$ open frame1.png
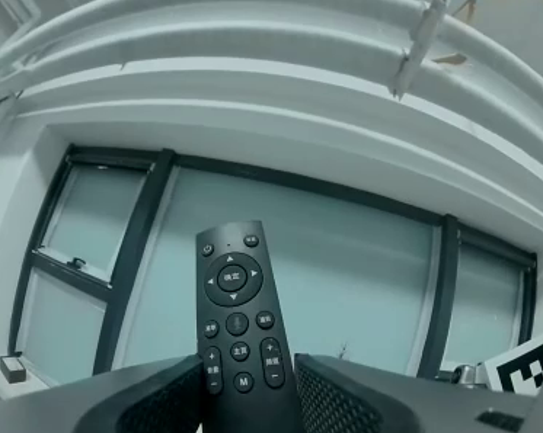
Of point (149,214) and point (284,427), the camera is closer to point (284,427).
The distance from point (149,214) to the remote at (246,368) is 119.8 centimeters.
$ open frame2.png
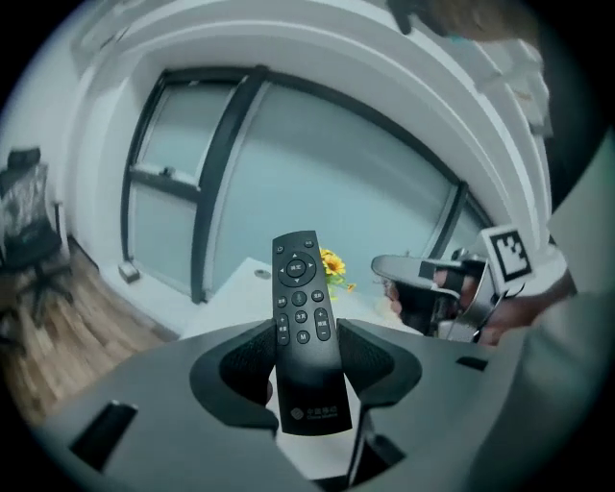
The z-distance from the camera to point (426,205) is 85.6 centimeters.
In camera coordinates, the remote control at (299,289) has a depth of 10.3 centimeters.
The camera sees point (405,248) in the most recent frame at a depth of 95.2 centimeters.
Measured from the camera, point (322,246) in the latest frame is 93.9 centimeters away.
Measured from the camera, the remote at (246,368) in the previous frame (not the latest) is 8.6 centimeters away.
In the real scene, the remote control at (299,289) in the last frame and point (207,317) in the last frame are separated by 31.6 centimeters, point to point.
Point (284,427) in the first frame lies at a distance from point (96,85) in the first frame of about 164.4 centimeters.
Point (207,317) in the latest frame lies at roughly 27.9 centimeters from the camera.
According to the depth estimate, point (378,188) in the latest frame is 82.9 centimeters from the camera.
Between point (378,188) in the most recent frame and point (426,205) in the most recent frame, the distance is 41.8 centimeters.
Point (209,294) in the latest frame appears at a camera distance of 106.1 centimeters.
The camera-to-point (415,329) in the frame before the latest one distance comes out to 93.4 centimeters.
